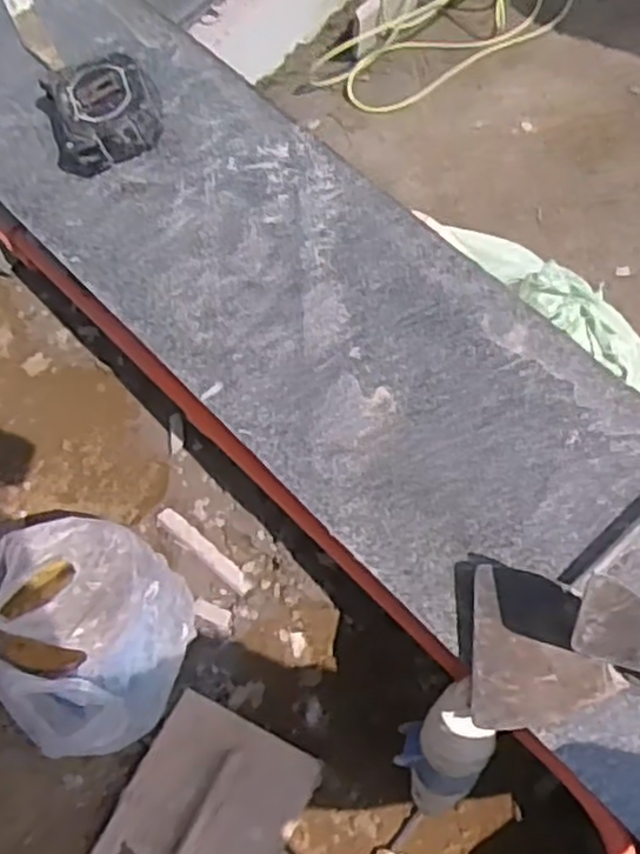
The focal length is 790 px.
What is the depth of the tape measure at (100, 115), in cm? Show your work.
Edge pixels: (52, 131), (158, 95)
Real size ≈ 9.0 cm
Apparent size = sqrt((158 - 52)^2 + (131 - 95)^2) = 112 px
Distance = focal length * real size / apparent size = 790 * 9.0 / 112 = 63.5 cm
